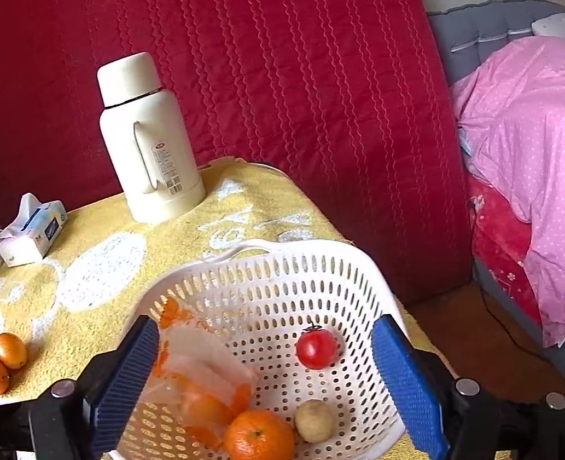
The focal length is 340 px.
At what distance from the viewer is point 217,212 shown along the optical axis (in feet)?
1.521

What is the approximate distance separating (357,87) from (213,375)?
3.175ft

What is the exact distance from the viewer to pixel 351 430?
180 millimetres

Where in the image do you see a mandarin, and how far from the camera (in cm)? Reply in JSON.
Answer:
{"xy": [259, 439], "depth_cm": 15.6}

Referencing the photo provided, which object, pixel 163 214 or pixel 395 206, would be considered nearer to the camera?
pixel 163 214

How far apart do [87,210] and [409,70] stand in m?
1.000

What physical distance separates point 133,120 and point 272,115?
0.603 meters

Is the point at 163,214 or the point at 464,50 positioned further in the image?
the point at 464,50

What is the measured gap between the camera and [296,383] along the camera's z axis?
223 millimetres

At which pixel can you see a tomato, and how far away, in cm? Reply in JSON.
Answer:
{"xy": [316, 348], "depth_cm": 22.0}

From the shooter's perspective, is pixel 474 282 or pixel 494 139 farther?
pixel 474 282

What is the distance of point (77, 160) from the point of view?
0.893m

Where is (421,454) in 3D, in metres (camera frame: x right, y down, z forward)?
(0.087, 0.136, 0.159)

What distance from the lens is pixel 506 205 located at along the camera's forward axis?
3.066 feet

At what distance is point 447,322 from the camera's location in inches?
41.43

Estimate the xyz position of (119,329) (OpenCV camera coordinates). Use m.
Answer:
(-0.159, 0.098, 0.293)

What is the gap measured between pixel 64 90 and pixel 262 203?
33.07 inches

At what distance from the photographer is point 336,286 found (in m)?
0.239

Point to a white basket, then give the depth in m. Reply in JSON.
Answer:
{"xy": [320, 267], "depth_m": 0.241}

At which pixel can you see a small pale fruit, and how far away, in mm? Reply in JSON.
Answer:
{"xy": [313, 419], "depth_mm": 173}

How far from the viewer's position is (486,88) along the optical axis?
105.1cm
